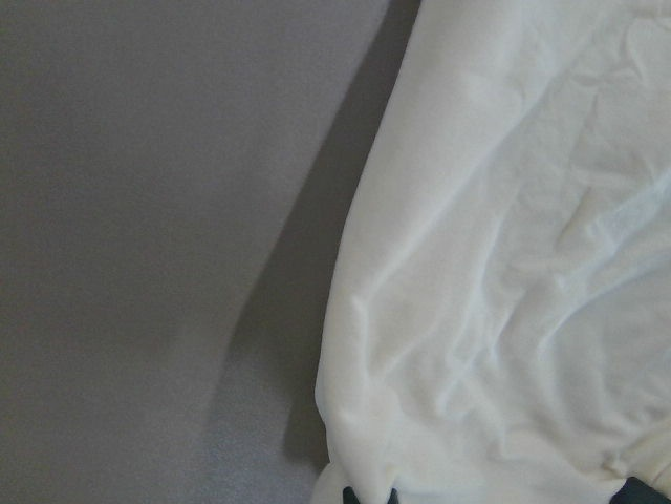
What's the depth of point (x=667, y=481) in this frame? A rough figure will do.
25 cm.
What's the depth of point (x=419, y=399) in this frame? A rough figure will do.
19 cm.
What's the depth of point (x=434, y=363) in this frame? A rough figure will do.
18 cm.
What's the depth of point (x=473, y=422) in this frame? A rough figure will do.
20 cm.
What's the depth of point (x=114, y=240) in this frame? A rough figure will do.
14 cm.
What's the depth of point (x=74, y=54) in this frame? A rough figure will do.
13 cm.
